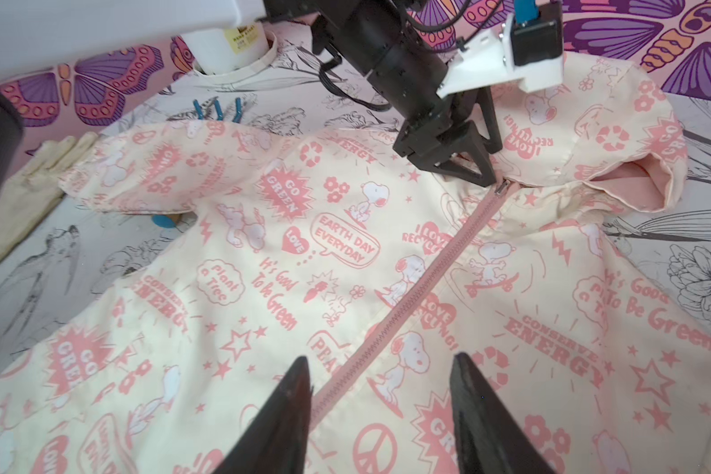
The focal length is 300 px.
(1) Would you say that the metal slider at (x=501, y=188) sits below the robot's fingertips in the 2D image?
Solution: no
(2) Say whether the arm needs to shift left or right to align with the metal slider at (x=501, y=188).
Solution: right
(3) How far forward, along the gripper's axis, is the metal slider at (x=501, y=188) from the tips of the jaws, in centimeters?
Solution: 22.2 cm
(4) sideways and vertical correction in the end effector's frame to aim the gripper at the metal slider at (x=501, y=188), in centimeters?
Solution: 12.2 cm right, 4.0 cm down
